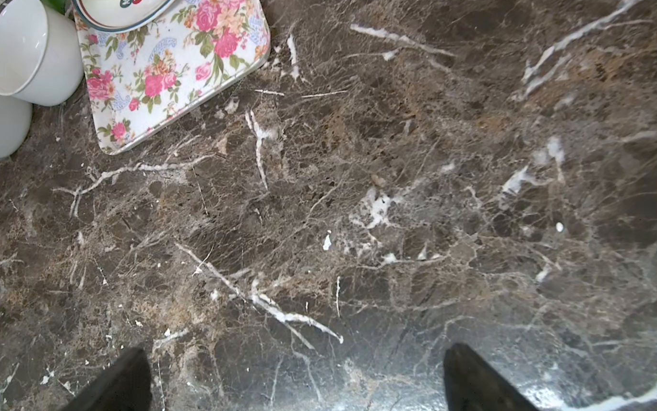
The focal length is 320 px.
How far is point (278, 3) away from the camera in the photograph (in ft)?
0.919

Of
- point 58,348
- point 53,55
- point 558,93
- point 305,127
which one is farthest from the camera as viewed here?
point 58,348

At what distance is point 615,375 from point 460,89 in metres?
0.183

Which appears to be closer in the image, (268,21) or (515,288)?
(515,288)

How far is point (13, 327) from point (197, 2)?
40.8 cm

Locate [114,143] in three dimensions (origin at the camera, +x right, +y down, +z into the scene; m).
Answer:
(-0.228, -0.062, 0.318)

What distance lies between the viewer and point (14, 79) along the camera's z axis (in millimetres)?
335

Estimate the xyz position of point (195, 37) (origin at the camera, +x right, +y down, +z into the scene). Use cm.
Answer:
(-13.4, -15.7, 30.0)

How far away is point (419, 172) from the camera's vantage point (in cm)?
24.2

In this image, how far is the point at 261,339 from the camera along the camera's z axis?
0.885ft

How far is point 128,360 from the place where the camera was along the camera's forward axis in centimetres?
8.5

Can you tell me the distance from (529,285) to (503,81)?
12.6cm

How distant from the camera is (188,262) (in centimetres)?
29.3

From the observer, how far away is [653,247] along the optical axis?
0.207 meters

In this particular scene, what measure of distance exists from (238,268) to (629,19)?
0.316m

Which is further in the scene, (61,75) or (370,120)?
(61,75)

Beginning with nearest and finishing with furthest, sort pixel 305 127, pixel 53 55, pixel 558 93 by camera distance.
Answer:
pixel 558 93
pixel 305 127
pixel 53 55

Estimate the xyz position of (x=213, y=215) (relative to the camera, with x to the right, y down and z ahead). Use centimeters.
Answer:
(-10.6, 0.7, 28.8)

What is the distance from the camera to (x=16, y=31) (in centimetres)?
33.0

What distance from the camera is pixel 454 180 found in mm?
236

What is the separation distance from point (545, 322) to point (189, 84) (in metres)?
0.333

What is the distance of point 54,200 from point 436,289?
0.415 m

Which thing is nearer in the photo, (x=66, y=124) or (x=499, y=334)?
(x=499, y=334)
